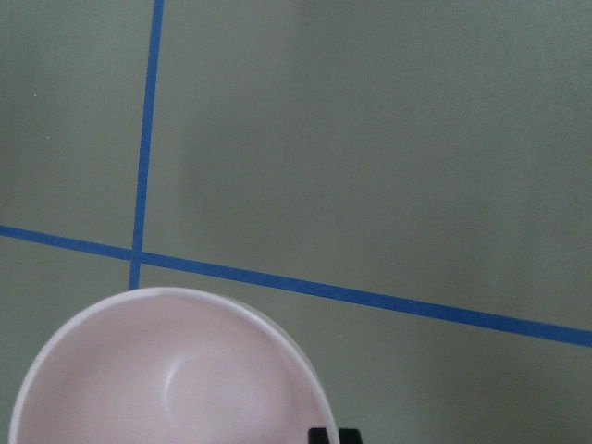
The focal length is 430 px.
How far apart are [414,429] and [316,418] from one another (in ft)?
0.480

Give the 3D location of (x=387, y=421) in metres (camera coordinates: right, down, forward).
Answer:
(0.066, 0.145, 0.308)

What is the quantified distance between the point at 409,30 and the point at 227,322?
23.6 cm

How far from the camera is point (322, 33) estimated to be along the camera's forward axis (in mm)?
320

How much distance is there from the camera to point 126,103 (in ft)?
1.236

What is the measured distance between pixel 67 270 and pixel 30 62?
0.206 metres

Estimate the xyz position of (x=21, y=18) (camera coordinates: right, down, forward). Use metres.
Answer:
(-0.269, -0.198, 0.416)

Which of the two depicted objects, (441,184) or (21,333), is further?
(21,333)

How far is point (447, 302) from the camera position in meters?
0.294

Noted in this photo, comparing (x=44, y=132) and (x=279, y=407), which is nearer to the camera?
(x=279, y=407)

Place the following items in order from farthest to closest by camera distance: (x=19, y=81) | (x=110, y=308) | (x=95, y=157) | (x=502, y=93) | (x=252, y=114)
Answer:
(x=19, y=81)
(x=95, y=157)
(x=252, y=114)
(x=502, y=93)
(x=110, y=308)

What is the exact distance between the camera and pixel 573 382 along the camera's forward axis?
0.270 metres

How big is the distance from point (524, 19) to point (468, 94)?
5.7cm

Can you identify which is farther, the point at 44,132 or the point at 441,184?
the point at 44,132

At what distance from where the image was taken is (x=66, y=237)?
400 millimetres

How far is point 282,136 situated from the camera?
330 mm

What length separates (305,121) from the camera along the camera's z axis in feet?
1.065

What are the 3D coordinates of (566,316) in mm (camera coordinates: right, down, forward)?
(173, 62, 272)

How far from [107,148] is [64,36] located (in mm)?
119

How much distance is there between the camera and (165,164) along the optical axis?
1.196 ft

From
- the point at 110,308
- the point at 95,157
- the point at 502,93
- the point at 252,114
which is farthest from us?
the point at 95,157

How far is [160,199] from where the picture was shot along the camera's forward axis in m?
0.366

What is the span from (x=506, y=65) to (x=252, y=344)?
240mm
